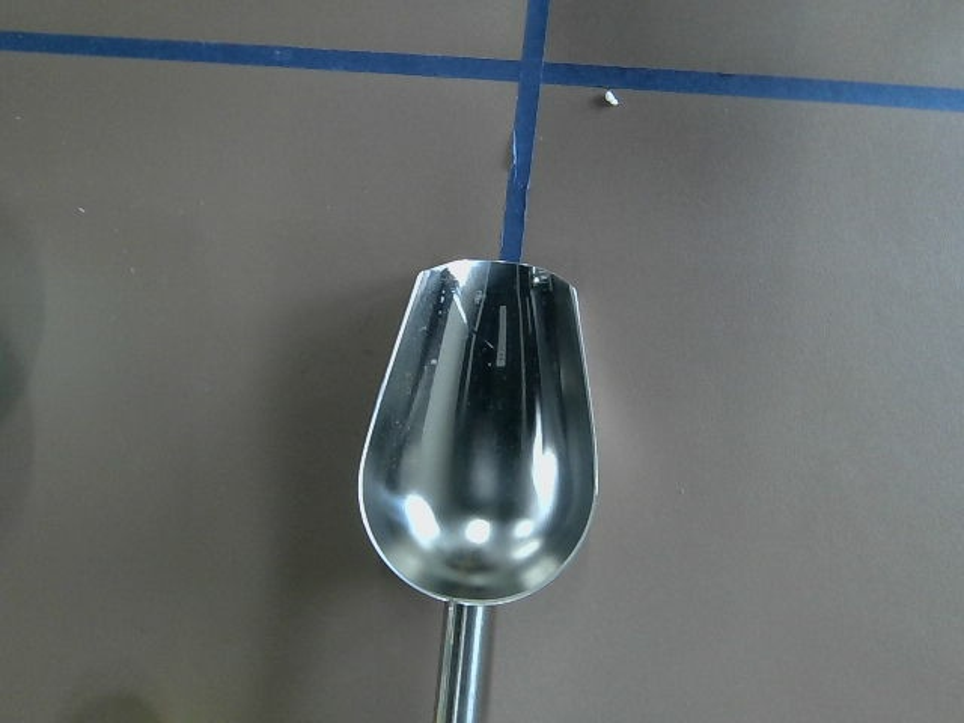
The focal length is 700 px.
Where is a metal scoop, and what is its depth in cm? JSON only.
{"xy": [478, 452], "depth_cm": 29.8}
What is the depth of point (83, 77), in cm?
34.6
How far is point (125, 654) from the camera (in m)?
0.34
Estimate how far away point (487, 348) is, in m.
0.30
